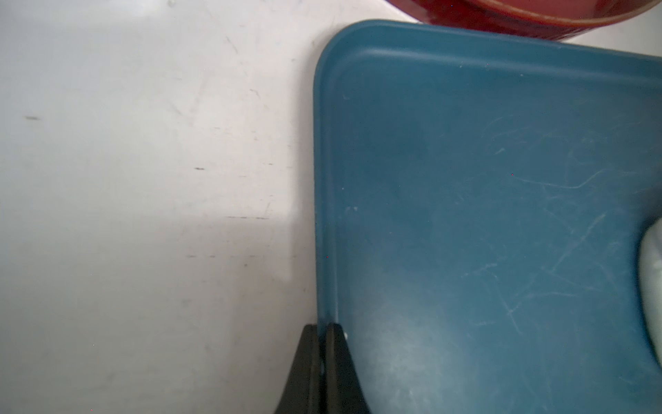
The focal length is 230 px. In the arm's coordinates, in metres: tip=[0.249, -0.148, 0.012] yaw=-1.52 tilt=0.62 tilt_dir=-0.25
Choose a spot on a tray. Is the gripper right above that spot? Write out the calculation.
Tray: at (488, 143)
Going straight down, the gripper lands at: (327, 333)
Gap right in the picture ~ 0.084 m
Gap up in the picture ~ 0.081 m
Picture right, in the arm's axes = (cos(yaw), sin(yaw)) = (cos(-1.52), sin(-1.52)) = (0.051, -0.999)
Picture up, in the arm's axes = (-sin(yaw), cos(yaw)) = (0.999, 0.051)
Move = gap right * picture right + gap up * picture up = 0.084 * (0.051, -0.999) + 0.081 * (0.999, 0.051) = (0.085, -0.080) m
Goal = tip + move = (0.249, -0.148) + (0.085, -0.080) = (0.334, -0.228) m
Distance to move = sqrt(0.085**2 + (-0.080)**2) = 0.117 m
Lined up (within 0.02 m)? 0.117 >= 0.02, so no
